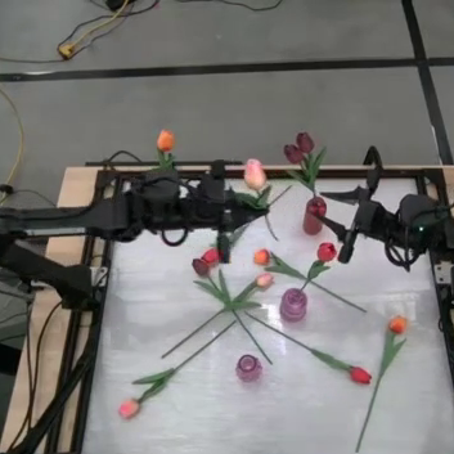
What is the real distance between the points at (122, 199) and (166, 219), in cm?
8.1
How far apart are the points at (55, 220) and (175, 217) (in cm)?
19.1
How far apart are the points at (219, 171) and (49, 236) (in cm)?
30.4
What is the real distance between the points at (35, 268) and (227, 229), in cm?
39.4
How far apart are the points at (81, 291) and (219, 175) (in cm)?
42.5
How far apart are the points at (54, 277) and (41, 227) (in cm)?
22.0
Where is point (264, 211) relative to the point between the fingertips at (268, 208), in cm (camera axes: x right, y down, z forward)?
-0.7, 0.5, -0.7
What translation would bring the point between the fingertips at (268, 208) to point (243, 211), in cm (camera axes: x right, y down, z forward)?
-4.3, 0.6, -2.2
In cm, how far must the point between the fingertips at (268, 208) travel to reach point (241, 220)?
5.3
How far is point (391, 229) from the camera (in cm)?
74.5
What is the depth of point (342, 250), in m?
0.756
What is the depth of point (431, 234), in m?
0.709
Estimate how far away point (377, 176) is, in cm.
76.6
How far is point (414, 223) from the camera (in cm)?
67.2
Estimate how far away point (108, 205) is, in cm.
69.1
